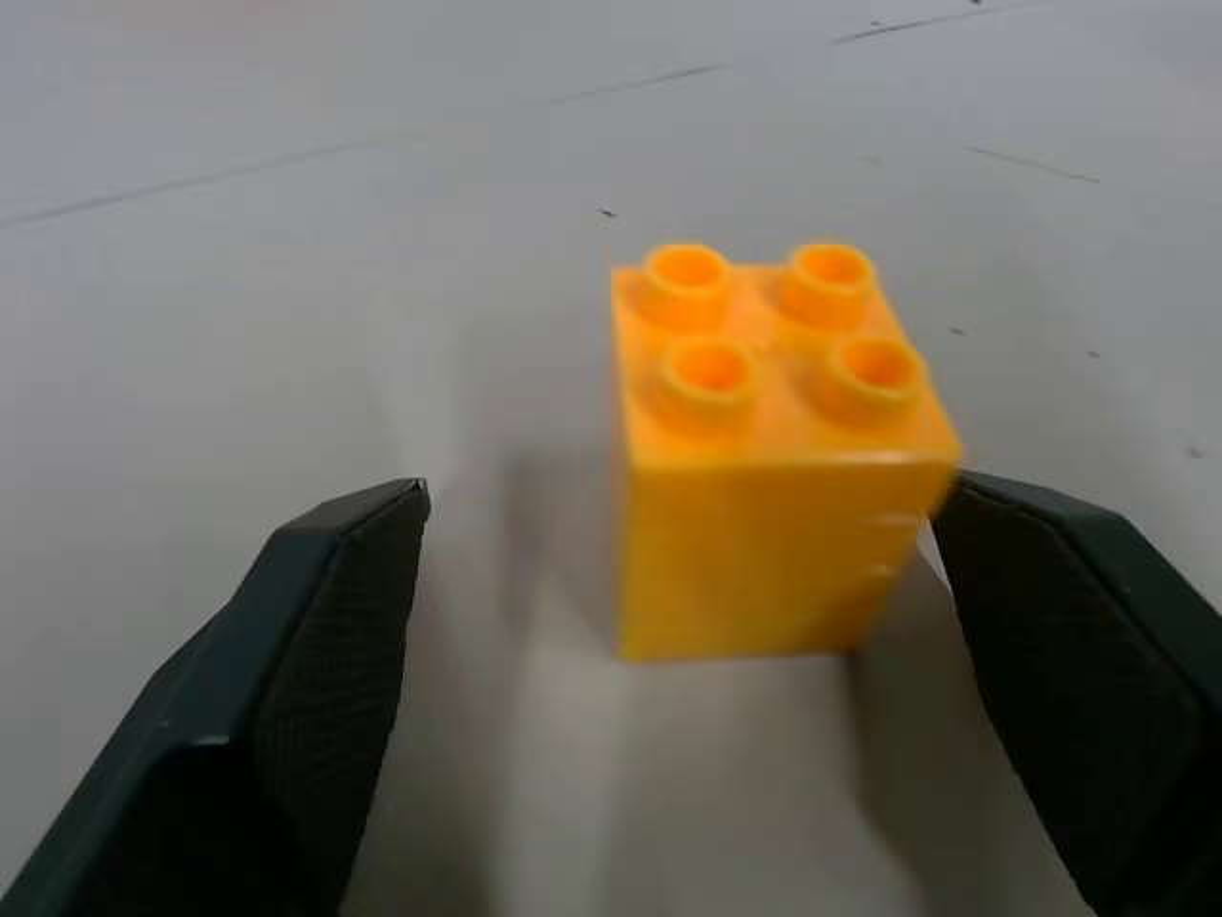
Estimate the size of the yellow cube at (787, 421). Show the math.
Physical size ~ 4.6 cm
Edges: (784, 265), (792, 651)
Size in pixels = sqrt((792 - 784)**2 + (651 - 265)**2) = 386 px
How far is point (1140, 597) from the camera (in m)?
0.062
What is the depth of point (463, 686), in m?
0.090
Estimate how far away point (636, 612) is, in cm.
8.2
